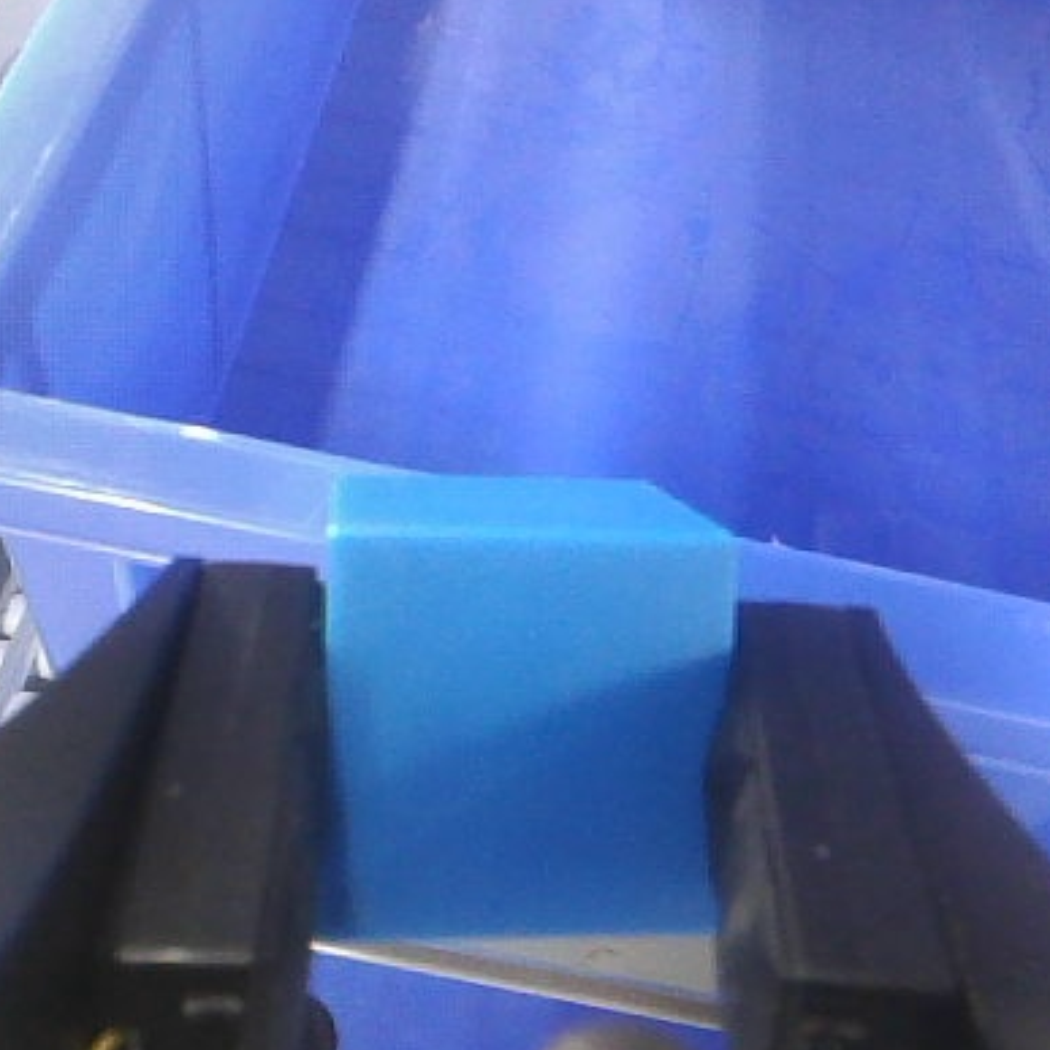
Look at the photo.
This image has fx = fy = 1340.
[INFO] closest to lens, the blue bin at pixel (885, 180) or the blue block at pixel (530, 630): The blue block.
[INFO] width of the blue block at pixel (530, 630) in scene: 31 millimetres.
